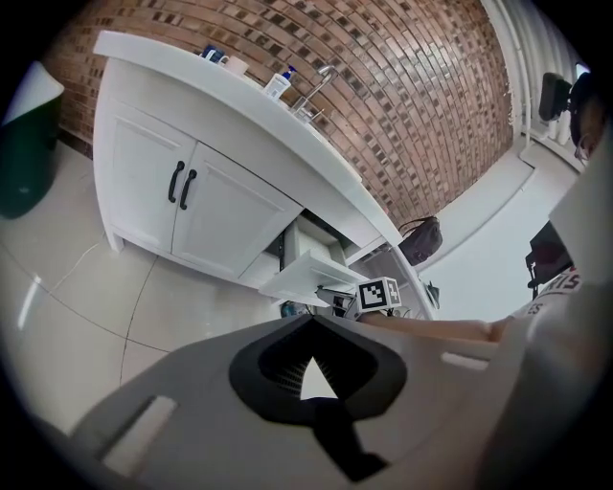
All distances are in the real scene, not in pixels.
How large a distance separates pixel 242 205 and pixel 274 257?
235 mm

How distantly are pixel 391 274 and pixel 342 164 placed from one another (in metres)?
1.288

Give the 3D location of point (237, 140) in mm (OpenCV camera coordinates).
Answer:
(-140, -206, 233)

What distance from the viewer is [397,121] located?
1.836ft

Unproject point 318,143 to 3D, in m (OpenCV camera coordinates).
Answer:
(0.019, -0.184, 0.231)

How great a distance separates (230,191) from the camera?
12.43 inches

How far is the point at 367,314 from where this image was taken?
27.1cm

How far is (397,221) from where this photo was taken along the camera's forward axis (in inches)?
44.72

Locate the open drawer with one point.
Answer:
(311, 272)

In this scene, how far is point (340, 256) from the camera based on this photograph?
0.568 meters

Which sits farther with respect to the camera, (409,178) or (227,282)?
(409,178)

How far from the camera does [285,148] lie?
261 mm

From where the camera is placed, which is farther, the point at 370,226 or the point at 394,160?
the point at 394,160

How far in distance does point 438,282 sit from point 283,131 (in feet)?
4.624

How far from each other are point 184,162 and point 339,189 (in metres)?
0.358

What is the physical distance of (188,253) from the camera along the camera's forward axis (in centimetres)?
44.3

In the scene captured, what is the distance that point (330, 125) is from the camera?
587 millimetres

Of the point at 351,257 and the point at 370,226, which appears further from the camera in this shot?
the point at 351,257
